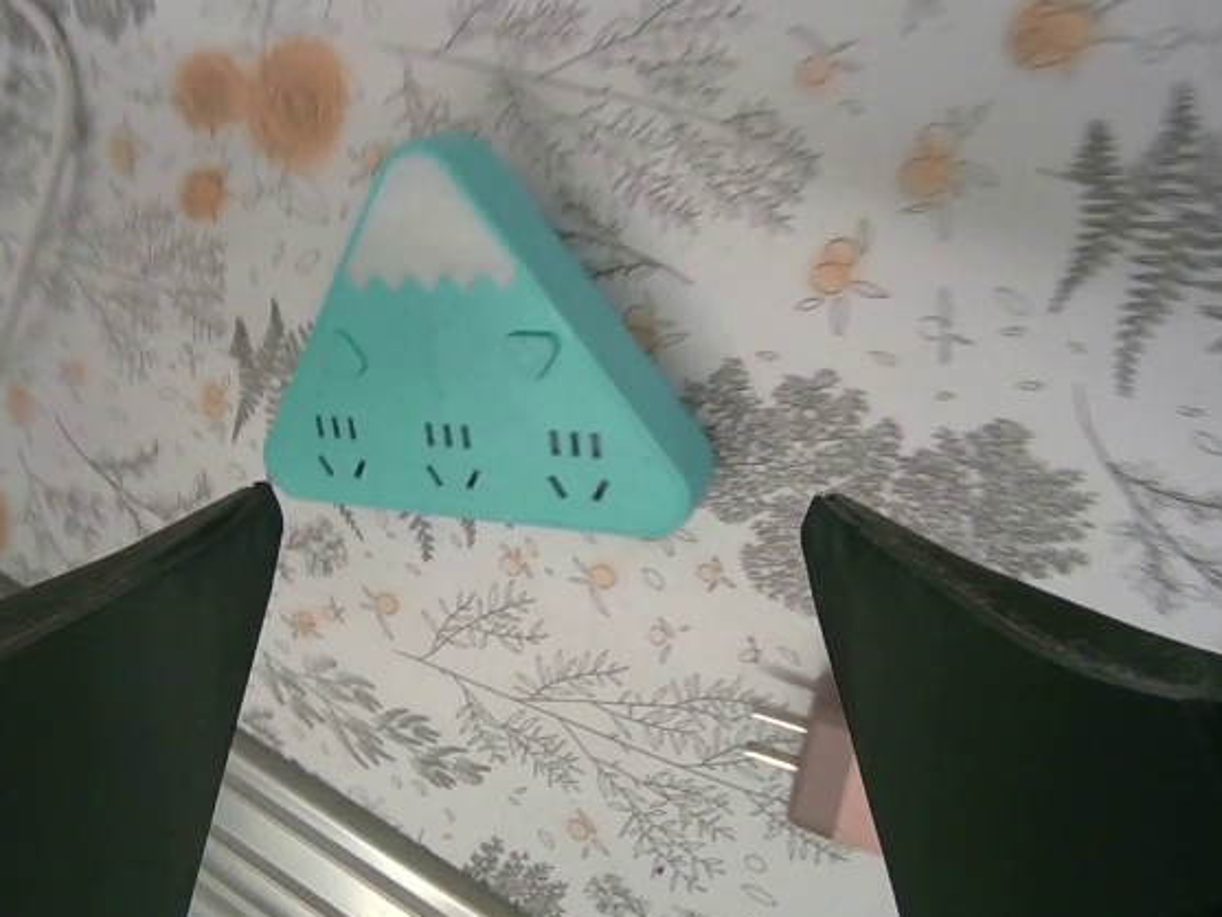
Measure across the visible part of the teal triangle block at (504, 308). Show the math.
Actual size ≈ 10.4 cm
Edges: (482, 519), (518, 181)
Size in the image = √((518 − 482)² + (519 − 181)²) = 340 px
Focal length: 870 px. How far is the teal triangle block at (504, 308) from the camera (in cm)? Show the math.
Depth = focal length × actual size ÷ size in the image = 870 × 10.4 ÷ 340 = 26.6 cm
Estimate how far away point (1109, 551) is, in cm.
23.2
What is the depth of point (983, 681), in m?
0.089
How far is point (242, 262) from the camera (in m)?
0.332
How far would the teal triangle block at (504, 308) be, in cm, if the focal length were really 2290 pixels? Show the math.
Depth = focal length × actual size ÷ size in the image = 2290 × 10.4 ÷ 340 = 70.0 cm
